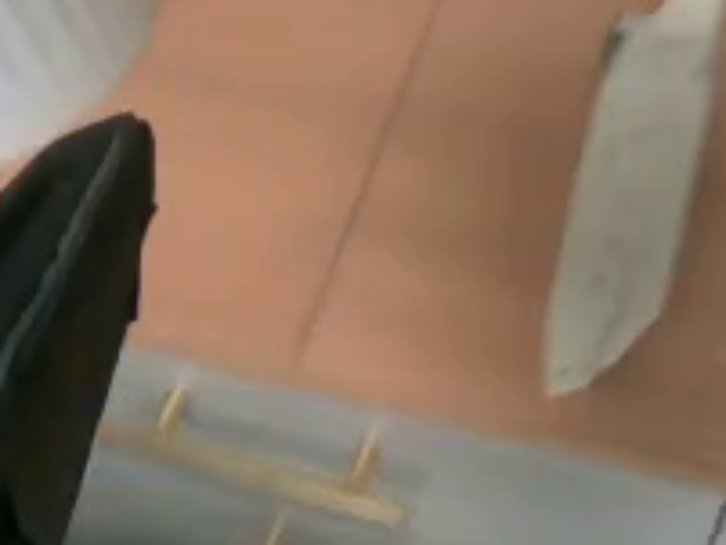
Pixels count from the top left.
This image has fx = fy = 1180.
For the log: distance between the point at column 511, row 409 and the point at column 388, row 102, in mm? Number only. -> 135
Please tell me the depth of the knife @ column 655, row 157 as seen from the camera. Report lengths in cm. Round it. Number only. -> 42
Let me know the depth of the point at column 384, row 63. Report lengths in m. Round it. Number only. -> 0.47
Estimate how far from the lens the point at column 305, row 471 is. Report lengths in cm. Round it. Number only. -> 53
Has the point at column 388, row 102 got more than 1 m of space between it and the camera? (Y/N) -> N.
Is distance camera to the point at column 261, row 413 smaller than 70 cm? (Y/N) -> Y.
